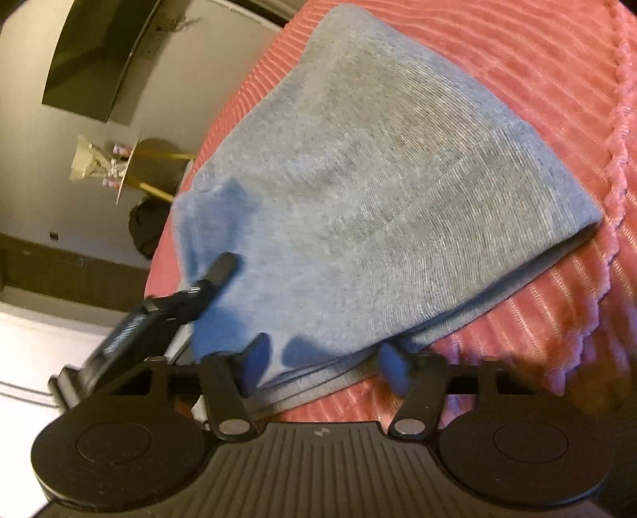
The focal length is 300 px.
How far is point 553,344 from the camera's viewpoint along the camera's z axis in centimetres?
8.5

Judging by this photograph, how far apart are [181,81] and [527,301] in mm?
1998

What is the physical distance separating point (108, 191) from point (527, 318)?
258.3 cm

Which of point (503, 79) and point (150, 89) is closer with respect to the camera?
point (503, 79)

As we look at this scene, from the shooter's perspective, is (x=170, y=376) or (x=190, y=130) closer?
(x=170, y=376)

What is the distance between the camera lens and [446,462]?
0.151 ft

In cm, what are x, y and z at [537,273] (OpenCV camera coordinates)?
(8.1, 0.0, 9.4)

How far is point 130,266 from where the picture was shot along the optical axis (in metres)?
2.62

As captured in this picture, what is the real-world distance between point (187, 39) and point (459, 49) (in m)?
1.82

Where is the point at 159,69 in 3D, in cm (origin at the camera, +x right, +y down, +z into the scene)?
(-100.5, -122.2, 126.0)

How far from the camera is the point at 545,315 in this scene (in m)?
0.09

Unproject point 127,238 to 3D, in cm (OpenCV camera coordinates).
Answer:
(-182.7, -32.6, 228.5)

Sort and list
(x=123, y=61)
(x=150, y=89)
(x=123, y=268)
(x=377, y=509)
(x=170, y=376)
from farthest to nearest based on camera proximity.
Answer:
(x=123, y=268)
(x=150, y=89)
(x=123, y=61)
(x=170, y=376)
(x=377, y=509)

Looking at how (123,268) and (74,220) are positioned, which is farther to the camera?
(123,268)

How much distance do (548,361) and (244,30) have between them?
1.91 meters

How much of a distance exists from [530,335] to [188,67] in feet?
6.48

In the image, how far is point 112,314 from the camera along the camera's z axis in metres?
3.08

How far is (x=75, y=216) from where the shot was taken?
186.4 centimetres

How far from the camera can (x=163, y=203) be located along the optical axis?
1.87m

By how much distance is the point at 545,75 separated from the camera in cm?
8.7

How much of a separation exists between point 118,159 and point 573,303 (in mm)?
2083

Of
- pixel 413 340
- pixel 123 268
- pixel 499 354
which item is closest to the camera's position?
pixel 499 354

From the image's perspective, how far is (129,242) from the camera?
2.33m
